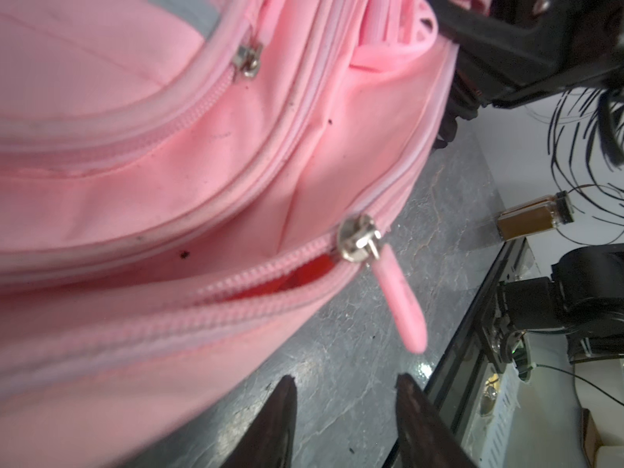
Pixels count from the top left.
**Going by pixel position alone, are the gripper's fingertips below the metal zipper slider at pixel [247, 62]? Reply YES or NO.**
YES

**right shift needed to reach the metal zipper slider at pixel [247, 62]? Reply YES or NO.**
NO

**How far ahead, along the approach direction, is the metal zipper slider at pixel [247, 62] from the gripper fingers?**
47 millimeters

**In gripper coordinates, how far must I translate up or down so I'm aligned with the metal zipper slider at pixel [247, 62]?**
up: 98 millimeters

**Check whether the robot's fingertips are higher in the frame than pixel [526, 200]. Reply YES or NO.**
NO

